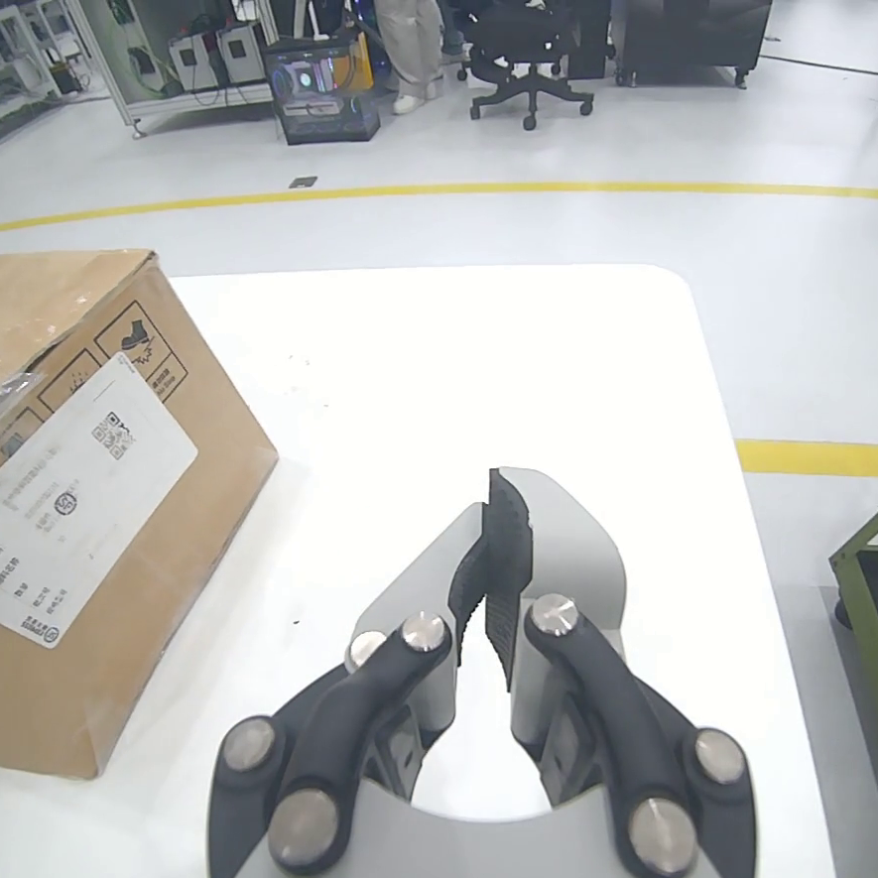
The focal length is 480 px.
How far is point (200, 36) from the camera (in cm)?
236.7
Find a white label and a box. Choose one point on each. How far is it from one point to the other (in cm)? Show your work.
White label: at (38, 540), depth: about 21.2 cm
Box: at (72, 459), depth: about 22.2 cm
Offset in the image plane: about 3.9 cm
Depth offset = 22.2 - 21.2 = 1.0 cm
Total distance = sqrt(offset in the image plane^2 + depth offset^2) = sqrt(3.9^2 + 1.0^2) = 4.0 cm
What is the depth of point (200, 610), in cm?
30.8
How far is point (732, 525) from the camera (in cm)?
30.1
